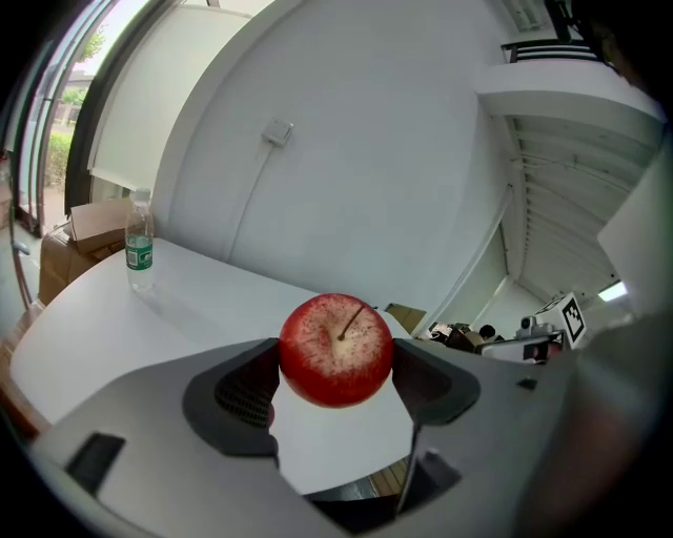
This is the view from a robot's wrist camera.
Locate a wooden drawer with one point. This photo doesn't show any wooden drawer.
